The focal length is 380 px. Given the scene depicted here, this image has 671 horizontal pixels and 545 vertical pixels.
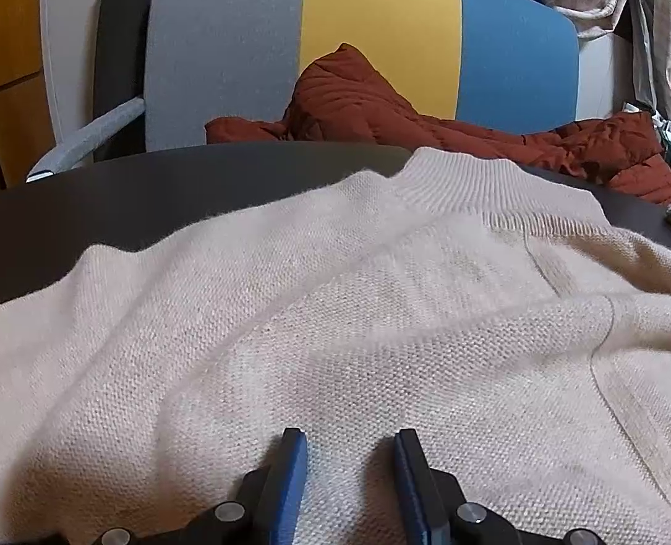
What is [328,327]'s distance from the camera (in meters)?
0.142

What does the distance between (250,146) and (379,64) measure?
0.581 meters

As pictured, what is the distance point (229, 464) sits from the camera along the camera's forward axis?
97 mm

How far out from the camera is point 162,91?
0.774 m

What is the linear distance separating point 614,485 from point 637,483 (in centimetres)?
1.6

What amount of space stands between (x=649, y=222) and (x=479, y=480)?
0.460m

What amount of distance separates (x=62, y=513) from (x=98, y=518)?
0.052 ft

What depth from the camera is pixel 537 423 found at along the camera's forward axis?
11.6cm

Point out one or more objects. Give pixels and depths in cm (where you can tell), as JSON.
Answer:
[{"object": "rust quilted garment", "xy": [356, 99], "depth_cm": 59.3}, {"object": "cream knit sweater", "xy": [356, 341], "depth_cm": 13.8}, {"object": "dark round table", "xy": [16, 217]}]

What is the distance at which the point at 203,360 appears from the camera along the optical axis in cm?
13.0

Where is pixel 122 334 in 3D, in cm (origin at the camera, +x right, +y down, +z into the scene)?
(-8.7, 2.2, 13.4)

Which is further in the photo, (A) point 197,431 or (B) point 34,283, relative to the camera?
(B) point 34,283

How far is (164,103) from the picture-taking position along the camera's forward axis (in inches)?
30.96

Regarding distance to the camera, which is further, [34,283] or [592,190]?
[592,190]

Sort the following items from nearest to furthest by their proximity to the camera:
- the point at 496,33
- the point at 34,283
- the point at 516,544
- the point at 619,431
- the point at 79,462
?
1. the point at 516,544
2. the point at 79,462
3. the point at 619,431
4. the point at 34,283
5. the point at 496,33

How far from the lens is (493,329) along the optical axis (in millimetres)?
135

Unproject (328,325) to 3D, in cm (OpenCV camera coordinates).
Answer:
(-0.3, 2.0, 14.3)

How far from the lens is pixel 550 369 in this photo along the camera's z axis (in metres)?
0.136
